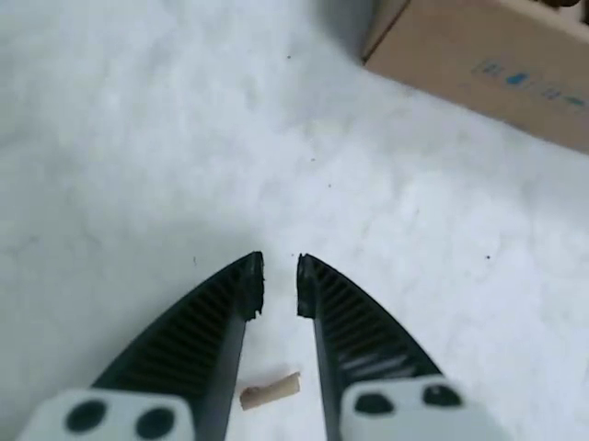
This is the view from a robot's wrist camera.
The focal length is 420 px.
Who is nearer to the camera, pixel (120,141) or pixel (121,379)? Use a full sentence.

Looking at pixel (120,141) and pixel (121,379), what sits nearer the lens is pixel (121,379).

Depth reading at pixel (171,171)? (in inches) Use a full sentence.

The camera sees pixel (171,171) at a depth of 6.8in.

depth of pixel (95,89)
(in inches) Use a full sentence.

Pixel (95,89) appears at a camera distance of 6.8in.

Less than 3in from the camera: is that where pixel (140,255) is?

No

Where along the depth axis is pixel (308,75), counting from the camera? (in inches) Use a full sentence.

From where the picture was taken, pixel (308,75) is about 7.4in away.

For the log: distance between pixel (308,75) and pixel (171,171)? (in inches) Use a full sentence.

Pixel (308,75) and pixel (171,171) are 2.9in apart.

